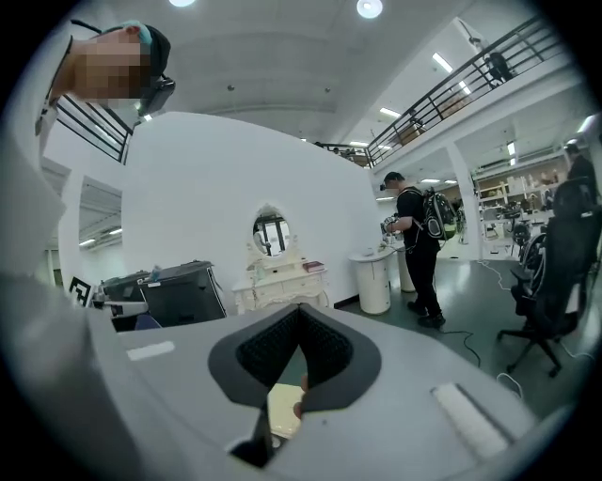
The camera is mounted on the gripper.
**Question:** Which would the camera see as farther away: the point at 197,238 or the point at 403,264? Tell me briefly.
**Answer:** The point at 403,264 is further.

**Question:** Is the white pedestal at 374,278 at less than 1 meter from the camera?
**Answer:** No.

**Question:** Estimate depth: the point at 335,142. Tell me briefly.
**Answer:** 5.04 meters or so.

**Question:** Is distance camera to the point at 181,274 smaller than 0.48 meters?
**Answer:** No.

